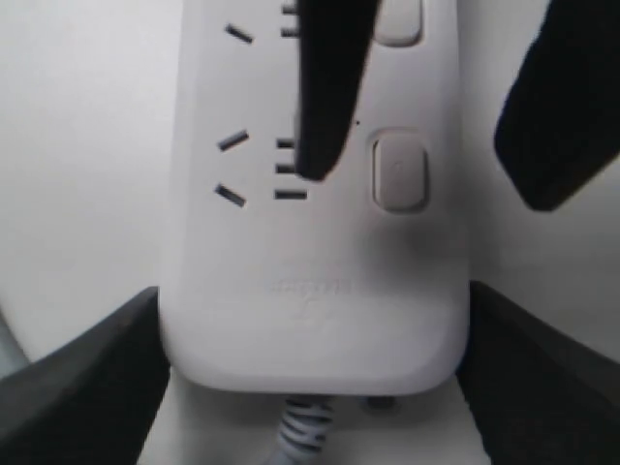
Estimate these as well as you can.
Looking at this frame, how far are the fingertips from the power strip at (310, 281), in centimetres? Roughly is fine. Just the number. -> 2
